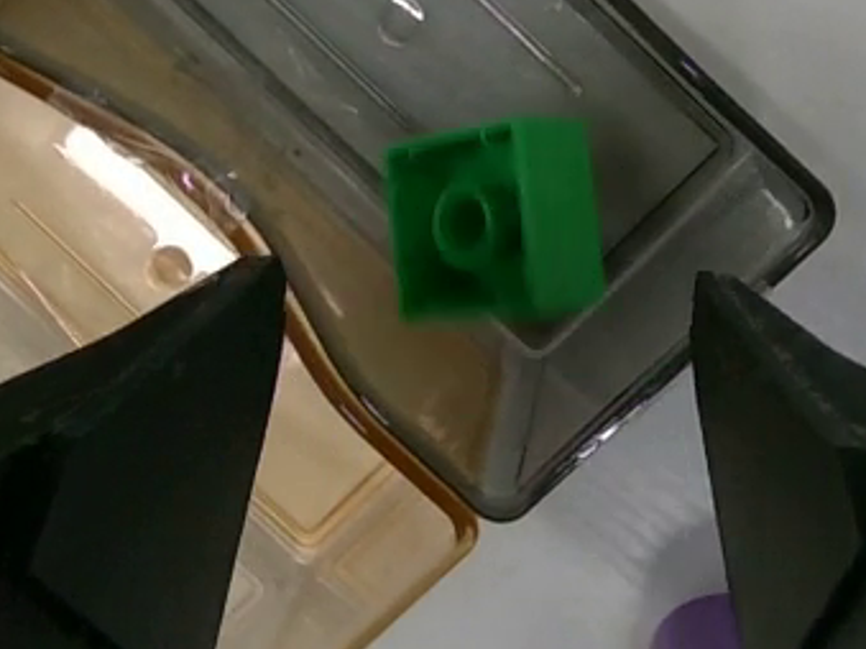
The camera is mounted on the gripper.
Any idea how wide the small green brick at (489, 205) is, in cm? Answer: Somewhere near 4.0 cm.
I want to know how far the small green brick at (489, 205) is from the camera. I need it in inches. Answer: About 7.4 in from the camera.
